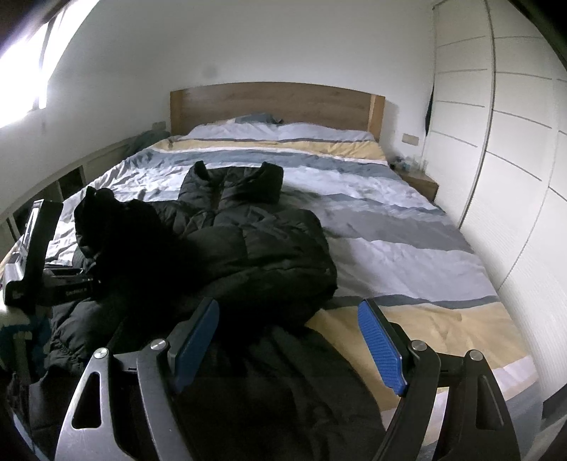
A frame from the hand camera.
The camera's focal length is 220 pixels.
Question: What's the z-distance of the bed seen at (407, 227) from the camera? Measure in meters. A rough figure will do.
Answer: Maybe 0.57 m.

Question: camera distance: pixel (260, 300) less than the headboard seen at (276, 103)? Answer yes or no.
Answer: yes

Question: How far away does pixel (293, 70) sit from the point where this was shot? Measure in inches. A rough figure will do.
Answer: Roughly 54 in from the viewpoint.

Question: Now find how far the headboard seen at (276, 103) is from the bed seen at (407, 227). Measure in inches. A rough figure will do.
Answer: Close to 59 in.

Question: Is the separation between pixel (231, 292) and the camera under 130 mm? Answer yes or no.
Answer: no

